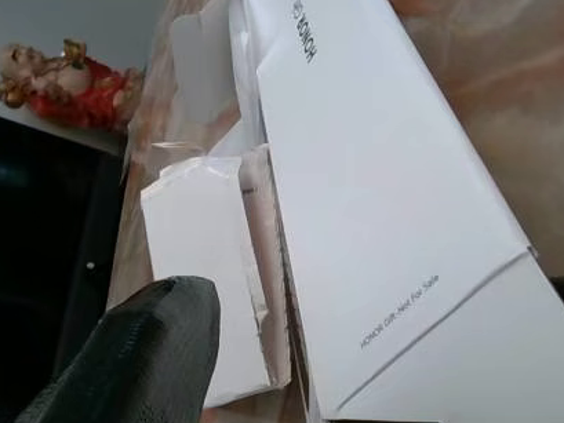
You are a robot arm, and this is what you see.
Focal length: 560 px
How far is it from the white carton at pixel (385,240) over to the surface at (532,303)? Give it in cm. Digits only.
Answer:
3.6
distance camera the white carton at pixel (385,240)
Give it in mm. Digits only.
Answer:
106
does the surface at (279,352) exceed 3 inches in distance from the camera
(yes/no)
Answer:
Yes
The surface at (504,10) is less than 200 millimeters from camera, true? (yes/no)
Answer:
Yes
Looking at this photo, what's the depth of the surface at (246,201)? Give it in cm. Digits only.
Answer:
18.7
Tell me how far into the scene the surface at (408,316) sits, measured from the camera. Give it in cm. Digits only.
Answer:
9.2
